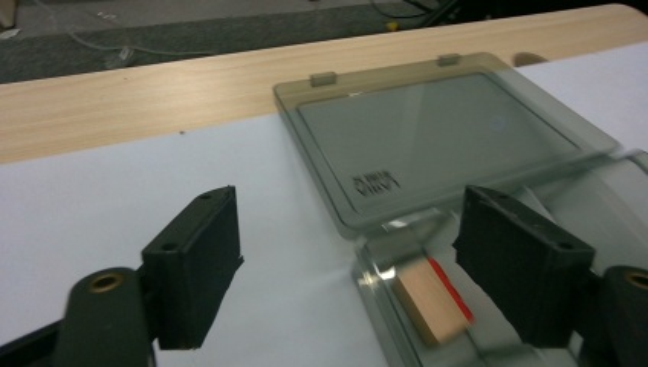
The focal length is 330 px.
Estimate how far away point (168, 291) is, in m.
0.069
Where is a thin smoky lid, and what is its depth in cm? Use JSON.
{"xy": [436, 138], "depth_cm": 24.7}
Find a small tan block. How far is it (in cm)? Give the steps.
Pixel: (428, 305)
Edge pixels: (408, 312), (452, 286)
Apparent size = √((452 − 408)² + (312 − 286)²) = 51 px
Actual size ≈ 2.6 cm
Distance from the camera = focal length × actual size ÷ apparent size = 330 × 2.6 ÷ 51 = 16.8 cm
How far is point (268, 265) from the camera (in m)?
0.179
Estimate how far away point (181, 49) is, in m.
1.241
